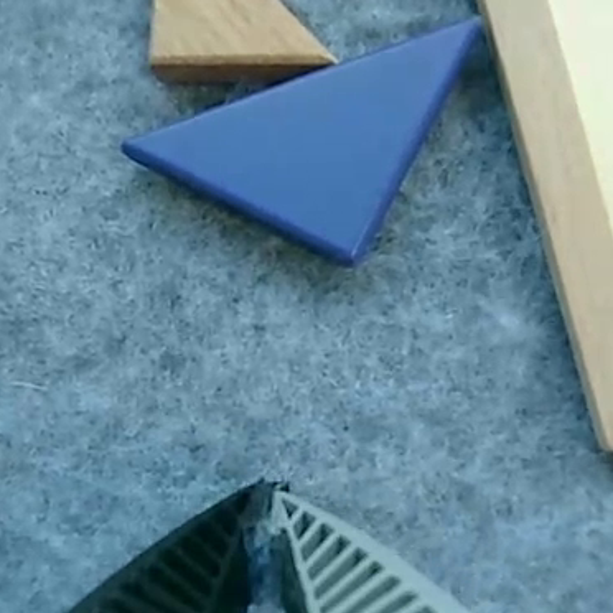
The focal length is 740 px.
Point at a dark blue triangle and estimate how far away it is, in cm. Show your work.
Location: (315, 147)
Opposite edges: (298, 76), (364, 254)
Span in the image = √((364 − 298)² + (254 − 76)²) = 190 px
Actual span ≈ 3.3 cm
Depth = focal length × actual span / span in the image = 740 × 3.3 / 190 = 12.9 cm
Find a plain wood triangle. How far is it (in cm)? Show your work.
Location: (224, 37)
Opposite edges: (150, 41), (318, 41)
Span in the image = 318 − 150 = 168 px
Actual span ≈ 3.0 cm
Depth = focal length × actual span / span in the image = 740 × 3.0 / 168 = 13.2 cm
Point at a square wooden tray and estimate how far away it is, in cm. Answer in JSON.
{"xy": [569, 213], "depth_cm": 12.4}
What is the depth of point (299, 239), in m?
0.128
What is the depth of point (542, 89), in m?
0.126
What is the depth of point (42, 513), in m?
0.138
